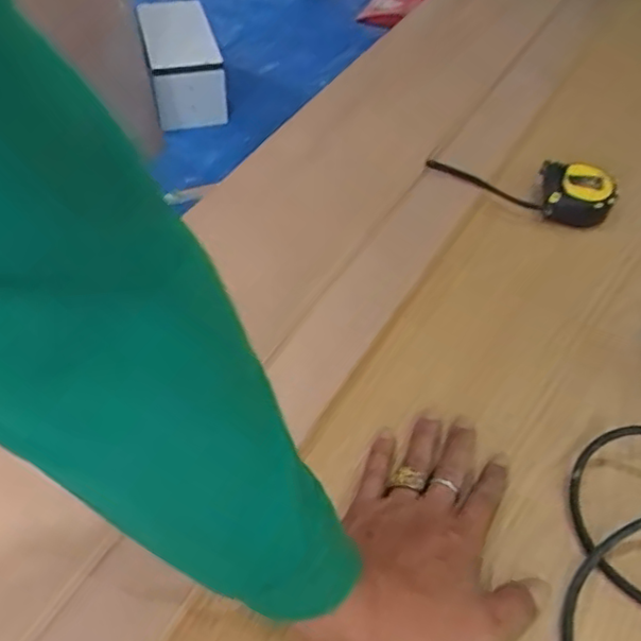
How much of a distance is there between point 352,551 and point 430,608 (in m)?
0.059

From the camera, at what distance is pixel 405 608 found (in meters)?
0.378

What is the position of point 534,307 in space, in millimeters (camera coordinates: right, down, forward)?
(202, -13, 644)

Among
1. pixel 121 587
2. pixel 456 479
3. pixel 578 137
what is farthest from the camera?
pixel 578 137

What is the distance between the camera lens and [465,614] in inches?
15.07

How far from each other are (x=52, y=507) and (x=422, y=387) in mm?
295

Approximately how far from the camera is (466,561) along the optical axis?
40.9 cm

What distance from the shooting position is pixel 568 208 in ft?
2.243

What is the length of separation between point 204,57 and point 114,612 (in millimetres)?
1637

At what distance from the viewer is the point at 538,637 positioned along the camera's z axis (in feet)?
1.356

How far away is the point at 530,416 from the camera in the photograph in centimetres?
53.4

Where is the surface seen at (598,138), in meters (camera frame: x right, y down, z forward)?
(0.409, -0.268, 1.003)

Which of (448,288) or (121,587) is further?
(448,288)

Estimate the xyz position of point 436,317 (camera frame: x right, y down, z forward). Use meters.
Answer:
(0.106, -0.002, 0.624)

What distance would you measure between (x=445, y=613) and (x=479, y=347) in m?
0.267

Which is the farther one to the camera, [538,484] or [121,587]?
[538,484]

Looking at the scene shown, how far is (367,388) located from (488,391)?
99mm

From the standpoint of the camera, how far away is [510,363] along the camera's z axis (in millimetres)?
580

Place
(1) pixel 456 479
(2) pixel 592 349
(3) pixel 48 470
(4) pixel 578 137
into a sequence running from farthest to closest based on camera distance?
(4) pixel 578 137, (2) pixel 592 349, (1) pixel 456 479, (3) pixel 48 470

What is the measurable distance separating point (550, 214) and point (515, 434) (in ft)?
0.888

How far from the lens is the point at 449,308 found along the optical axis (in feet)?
2.071

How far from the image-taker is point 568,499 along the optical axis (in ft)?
1.581

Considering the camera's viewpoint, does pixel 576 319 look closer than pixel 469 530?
No
